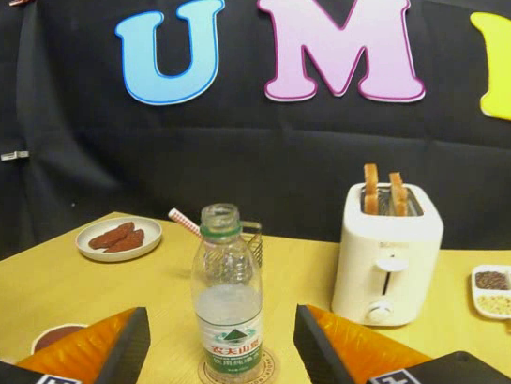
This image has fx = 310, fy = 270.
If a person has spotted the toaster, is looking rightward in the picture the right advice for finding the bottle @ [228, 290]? No
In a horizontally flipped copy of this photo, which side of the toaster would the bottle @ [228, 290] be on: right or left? Right
